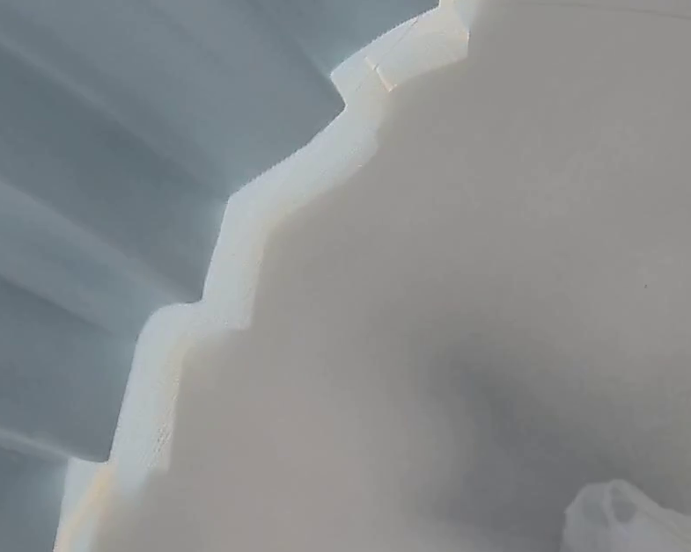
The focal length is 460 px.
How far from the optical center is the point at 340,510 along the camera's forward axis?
0.269 m

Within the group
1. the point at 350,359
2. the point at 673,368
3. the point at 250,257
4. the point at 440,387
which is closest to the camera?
the point at 673,368

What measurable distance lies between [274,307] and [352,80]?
10.51 inches

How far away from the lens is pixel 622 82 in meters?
0.297

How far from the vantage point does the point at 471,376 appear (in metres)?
0.264

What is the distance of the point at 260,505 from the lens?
1.015 ft

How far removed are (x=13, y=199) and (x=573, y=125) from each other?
426 mm

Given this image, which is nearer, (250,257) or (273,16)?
(273,16)

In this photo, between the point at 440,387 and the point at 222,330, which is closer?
the point at 440,387

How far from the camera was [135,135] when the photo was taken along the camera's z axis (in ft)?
1.382

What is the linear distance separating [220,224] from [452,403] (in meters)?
0.340

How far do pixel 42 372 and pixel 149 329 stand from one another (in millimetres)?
161

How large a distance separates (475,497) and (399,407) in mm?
79

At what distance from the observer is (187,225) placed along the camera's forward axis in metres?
0.452

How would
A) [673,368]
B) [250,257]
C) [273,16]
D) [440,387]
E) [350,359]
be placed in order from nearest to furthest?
[673,368] → [440,387] → [350,359] → [273,16] → [250,257]

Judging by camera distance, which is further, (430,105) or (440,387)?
(430,105)

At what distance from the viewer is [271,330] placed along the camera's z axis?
39.4 centimetres

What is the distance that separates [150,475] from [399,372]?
30.0cm

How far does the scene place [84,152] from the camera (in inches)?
14.75

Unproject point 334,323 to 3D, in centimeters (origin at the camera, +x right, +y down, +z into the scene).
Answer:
(-0.9, 3.5, 35.3)

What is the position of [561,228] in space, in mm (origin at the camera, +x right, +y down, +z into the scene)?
(131, -34, 275)

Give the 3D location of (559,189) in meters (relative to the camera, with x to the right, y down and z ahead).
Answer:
(0.136, -0.061, 0.289)

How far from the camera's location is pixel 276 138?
0.477m
